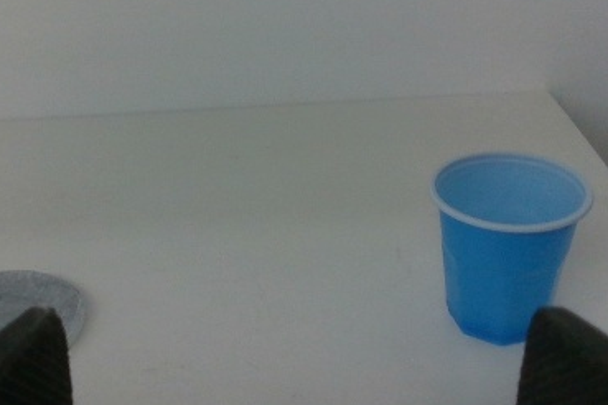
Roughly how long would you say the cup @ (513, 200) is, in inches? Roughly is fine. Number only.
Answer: 3
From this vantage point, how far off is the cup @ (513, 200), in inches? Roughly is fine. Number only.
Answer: 14
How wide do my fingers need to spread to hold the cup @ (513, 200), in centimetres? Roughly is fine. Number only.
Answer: 6
